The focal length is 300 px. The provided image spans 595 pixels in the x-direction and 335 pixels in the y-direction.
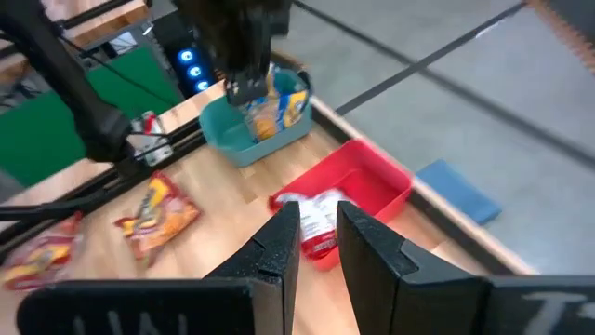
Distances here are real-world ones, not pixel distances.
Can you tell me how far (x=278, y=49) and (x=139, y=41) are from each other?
4.188 ft

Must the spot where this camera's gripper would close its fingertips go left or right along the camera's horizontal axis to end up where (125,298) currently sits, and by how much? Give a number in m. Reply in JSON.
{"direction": "left", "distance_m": 0.030}

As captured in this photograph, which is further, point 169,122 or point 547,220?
point 547,220

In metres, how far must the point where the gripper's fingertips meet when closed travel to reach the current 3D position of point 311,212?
0.306

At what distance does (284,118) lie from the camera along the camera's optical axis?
554 mm

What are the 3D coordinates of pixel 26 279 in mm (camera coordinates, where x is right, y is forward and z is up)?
(-461, 513, -192)

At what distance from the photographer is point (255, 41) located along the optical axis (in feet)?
1.227

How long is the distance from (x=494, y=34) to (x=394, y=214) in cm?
225.6

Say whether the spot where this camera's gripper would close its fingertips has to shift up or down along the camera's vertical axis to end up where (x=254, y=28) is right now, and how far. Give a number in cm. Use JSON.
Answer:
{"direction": "up", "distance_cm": 18.4}

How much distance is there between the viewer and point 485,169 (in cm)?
143.9

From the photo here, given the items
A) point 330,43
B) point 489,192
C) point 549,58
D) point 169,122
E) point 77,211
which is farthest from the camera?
point 330,43

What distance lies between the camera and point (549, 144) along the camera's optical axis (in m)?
1.452

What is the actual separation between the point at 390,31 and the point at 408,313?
2686 mm

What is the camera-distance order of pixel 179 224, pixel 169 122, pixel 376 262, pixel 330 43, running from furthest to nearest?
pixel 330 43, pixel 169 122, pixel 179 224, pixel 376 262

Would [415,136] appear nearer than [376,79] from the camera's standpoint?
Yes

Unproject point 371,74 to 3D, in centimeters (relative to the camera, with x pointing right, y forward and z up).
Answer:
(51.8, 207.0, 63.3)

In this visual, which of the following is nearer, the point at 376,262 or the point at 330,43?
the point at 376,262

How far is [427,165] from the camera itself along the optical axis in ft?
4.978

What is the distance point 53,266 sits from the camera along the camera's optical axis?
51.7 cm

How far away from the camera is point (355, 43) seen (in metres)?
2.367

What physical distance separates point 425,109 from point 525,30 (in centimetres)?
101.5

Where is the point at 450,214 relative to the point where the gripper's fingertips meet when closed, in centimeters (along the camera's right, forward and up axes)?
(21.4, 32.8, -5.0)

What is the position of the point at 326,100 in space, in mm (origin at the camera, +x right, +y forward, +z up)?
(204, 2000, 444)

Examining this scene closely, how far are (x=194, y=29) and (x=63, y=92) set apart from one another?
0.275 m

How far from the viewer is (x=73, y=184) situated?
0.682 m

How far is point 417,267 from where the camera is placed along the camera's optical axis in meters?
0.062

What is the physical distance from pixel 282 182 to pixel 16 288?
19.10 inches
